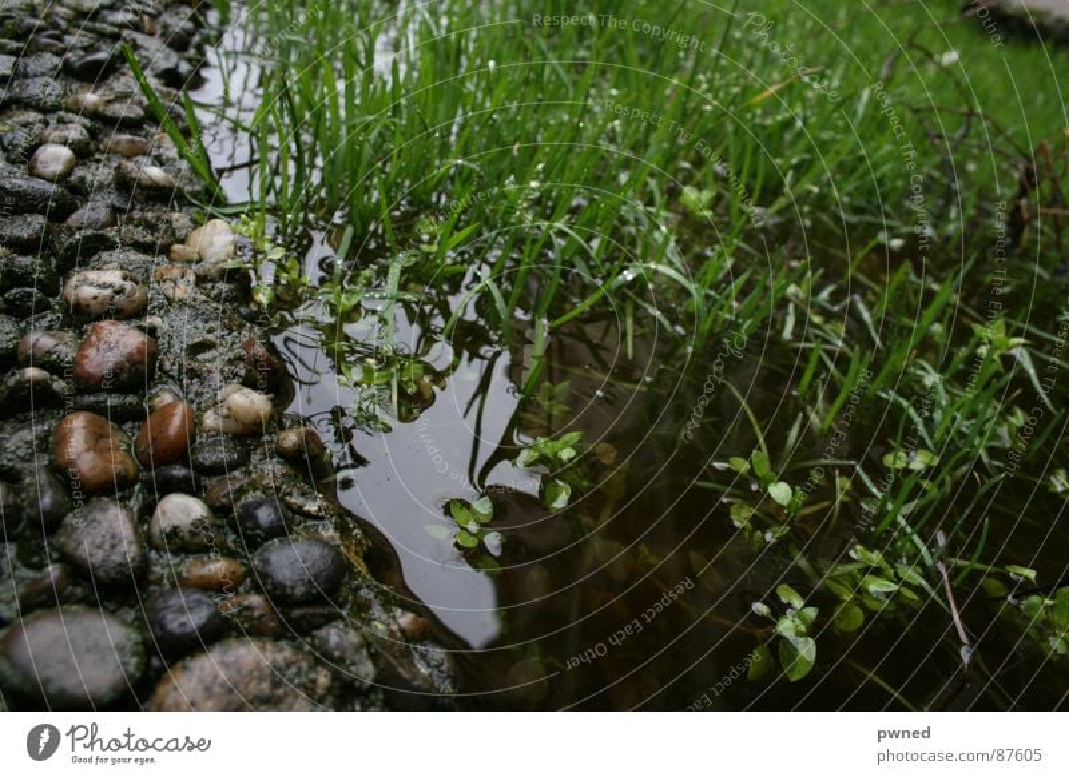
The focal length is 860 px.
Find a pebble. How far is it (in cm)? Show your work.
Pixel: (245, 680)
Opposite edges: (157, 685), (329, 674)
Apparent size = √((329 − 157)² + (685 − 674)²) = 172 px
Real size ≈ 4.8 cm
Distance from the camera = focal length × real size / apparent size = 860 × 4.8 / 172 = 24.0 cm
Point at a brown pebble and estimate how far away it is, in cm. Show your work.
Pixel: (92, 453)
Opposite edges: (59, 422), (130, 485)
Apparent size = √((130 − 59)² + (485 − 422)²) = 95 px
Real size ≈ 2.9 cm
Distance from the camera = focal length × real size / apparent size = 860 × 2.9 / 95 = 26.3 cm
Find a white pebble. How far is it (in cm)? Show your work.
Pixel: (239, 411)
Opposite edges: (201, 422), (271, 405)
Apparent size = √((271 − 201)² + (422 − 405)²) = 72 px
Real size ≈ 2.5 cm
Distance from the camera = focal length × real size / apparent size = 860 × 2.5 / 72 = 29.9 cm
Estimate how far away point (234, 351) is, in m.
0.313
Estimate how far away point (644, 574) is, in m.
0.298
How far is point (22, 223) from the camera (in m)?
0.306
